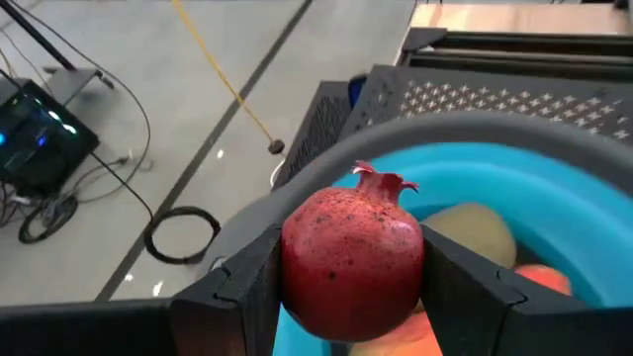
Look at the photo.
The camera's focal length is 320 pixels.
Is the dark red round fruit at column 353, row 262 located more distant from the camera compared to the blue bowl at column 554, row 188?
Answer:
No
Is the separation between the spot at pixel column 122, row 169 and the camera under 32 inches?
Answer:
No
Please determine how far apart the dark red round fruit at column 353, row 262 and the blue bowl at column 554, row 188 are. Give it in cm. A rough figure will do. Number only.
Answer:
14
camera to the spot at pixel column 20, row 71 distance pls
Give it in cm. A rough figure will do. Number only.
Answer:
252
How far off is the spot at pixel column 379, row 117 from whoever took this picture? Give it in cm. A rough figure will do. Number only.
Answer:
29
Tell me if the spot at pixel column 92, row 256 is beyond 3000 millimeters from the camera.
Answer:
No
